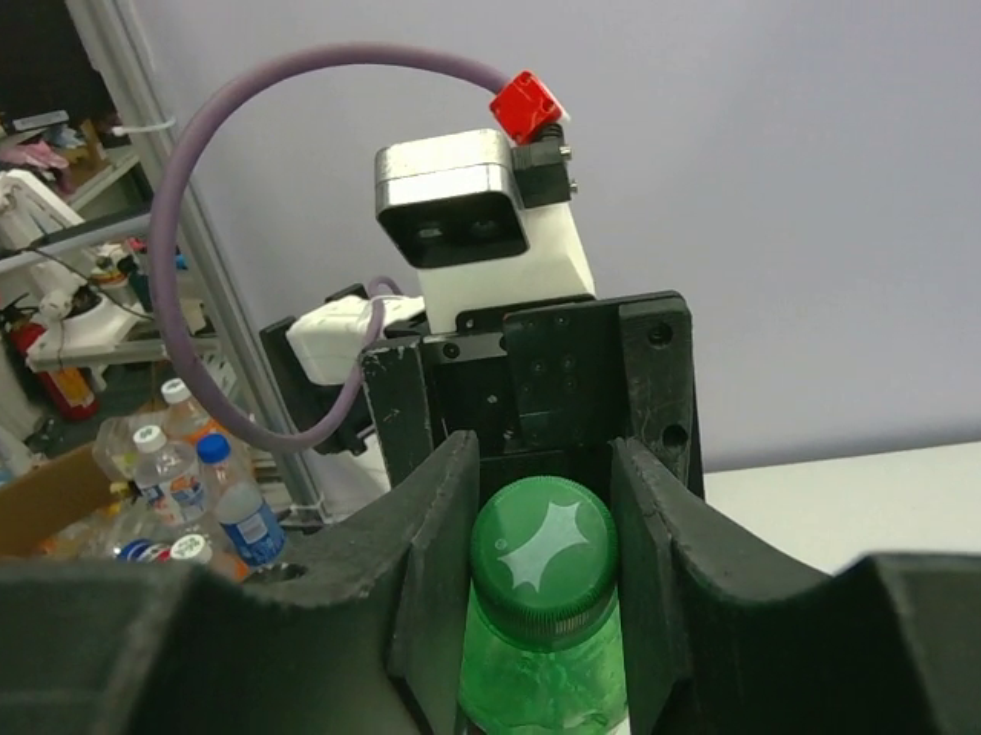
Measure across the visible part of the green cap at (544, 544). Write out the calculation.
Real span ≈ 3.2 cm
Endpoints: (544, 476), (544, 648)
Span in the image = 648 − 476 = 172 px
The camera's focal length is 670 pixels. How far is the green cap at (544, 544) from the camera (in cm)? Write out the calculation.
Distance from the camera = focal length × real span / span in the image = 670 × 3.2 / 172 = 12.5 cm
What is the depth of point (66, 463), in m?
1.274
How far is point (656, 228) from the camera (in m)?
0.717
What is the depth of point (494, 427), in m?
0.239
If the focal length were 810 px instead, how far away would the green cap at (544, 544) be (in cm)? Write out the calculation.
Distance from the camera = focal length × real span / span in the image = 810 × 3.2 / 172 = 15.1 cm
